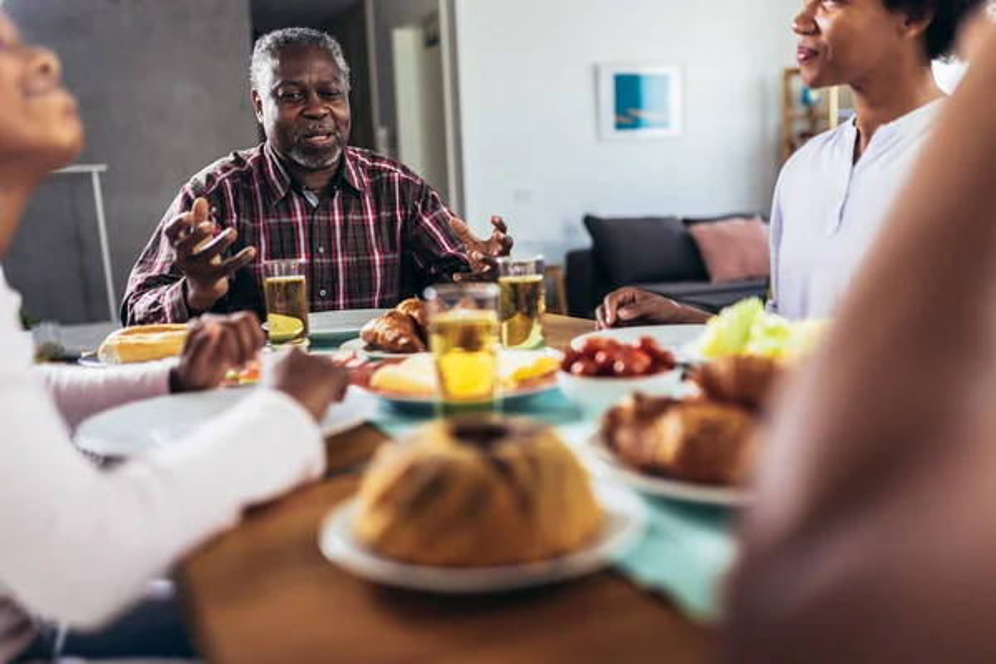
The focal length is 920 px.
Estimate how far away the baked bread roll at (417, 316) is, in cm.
175.2
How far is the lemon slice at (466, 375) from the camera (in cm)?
112.6
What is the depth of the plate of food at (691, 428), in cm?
82.2
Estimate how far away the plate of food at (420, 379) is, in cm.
128.9
